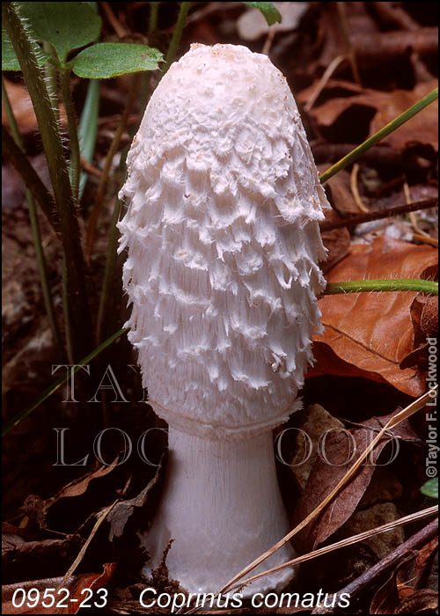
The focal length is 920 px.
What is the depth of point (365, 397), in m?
0.257
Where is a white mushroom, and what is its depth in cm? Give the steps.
Location: (220, 299)
Endpoints: (220, 585), (224, 48)
Size in the image = sqrt((224 - 220)**2 + (585 - 48)**2) = 537 px
Physical size ~ 11.9 cm
Distance from the camera = focal length * physical size / size in the image = 920 * 11.9 / 537 = 20.4 cm
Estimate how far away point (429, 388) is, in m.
0.237
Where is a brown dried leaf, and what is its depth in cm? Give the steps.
Location: (333, 473)
Endpoints: (298, 546), (392, 414)
Size in the image = sqrt((392 - 298)**2 + (546 - 414)**2) = 162 px
Physical size ~ 4.1 cm
Distance from the camera = focal length * physical size / size in the image = 920 * 4.1 / 162 = 23.3 cm
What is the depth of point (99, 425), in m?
0.273
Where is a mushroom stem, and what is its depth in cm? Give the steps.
Location: (218, 511)
Endpoints: (213, 590), (223, 441)
Size in the image = sqrt((223 - 213)**2 + (590 - 441)**2) = 149 px
Physical size ~ 3.8 cm
Distance from the camera = focal length * physical size / size in the image = 920 * 3.8 / 149 = 23.5 cm
